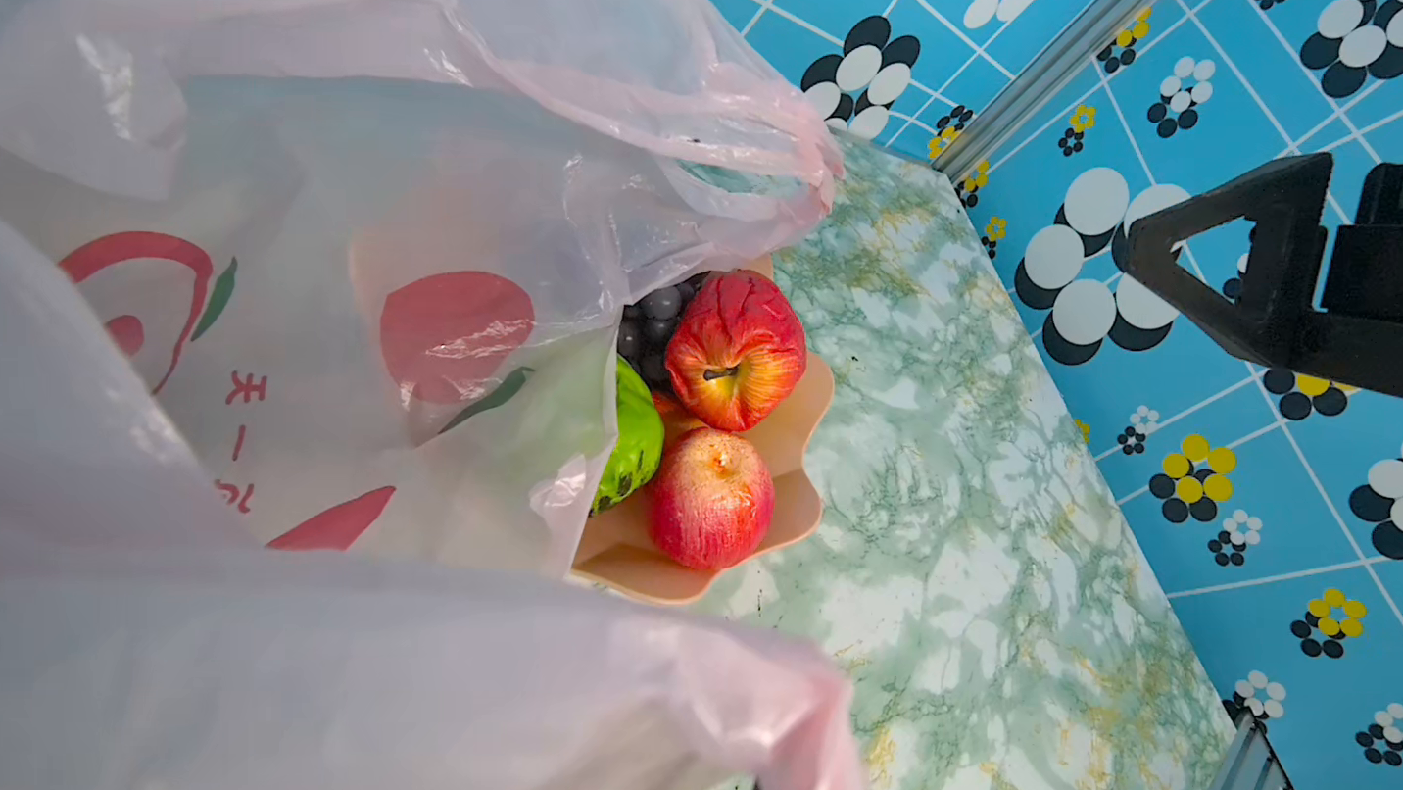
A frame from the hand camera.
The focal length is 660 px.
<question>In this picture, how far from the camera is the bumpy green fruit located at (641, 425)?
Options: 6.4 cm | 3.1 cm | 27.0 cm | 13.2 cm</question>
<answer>27.0 cm</answer>
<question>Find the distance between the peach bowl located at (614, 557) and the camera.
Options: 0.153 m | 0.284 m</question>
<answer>0.284 m</answer>
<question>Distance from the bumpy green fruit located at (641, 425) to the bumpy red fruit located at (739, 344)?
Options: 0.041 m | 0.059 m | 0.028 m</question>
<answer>0.059 m</answer>
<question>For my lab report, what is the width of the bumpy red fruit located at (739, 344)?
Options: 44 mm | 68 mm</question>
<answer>68 mm</answer>
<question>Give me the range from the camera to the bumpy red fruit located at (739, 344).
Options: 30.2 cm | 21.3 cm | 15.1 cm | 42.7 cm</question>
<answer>30.2 cm</answer>
